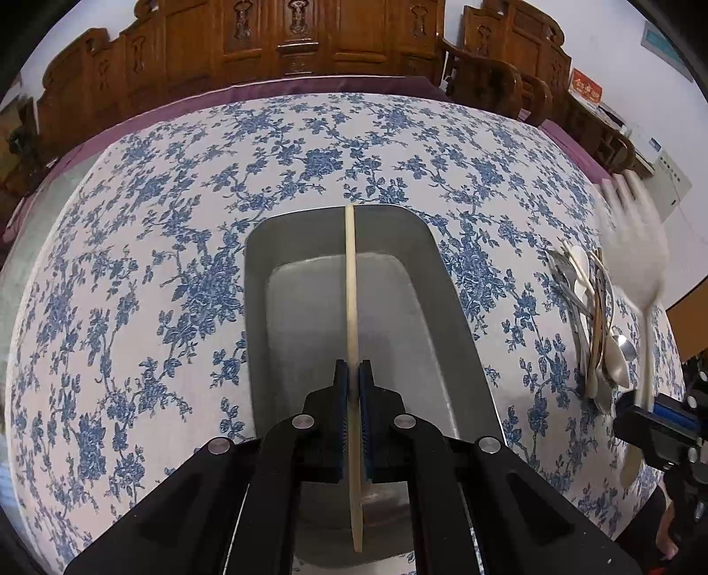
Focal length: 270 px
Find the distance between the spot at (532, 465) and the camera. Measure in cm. 15.2 centimeters
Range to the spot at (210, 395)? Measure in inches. 6.5 inches
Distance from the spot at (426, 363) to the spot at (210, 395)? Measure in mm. 156 millimeters
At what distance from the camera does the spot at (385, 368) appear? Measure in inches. 7.2 inches
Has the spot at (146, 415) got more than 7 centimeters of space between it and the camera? yes
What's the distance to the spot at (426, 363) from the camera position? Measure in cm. 18.8 centimeters
